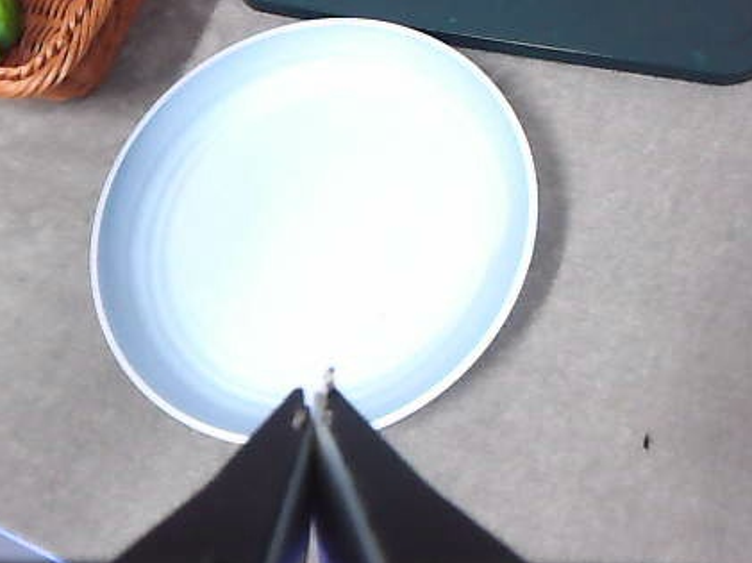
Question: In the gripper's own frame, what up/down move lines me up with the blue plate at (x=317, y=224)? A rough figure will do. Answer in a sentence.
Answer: The gripper should go 2 in down.

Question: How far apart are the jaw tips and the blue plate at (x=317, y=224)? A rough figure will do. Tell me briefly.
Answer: Estimated at 10 in.

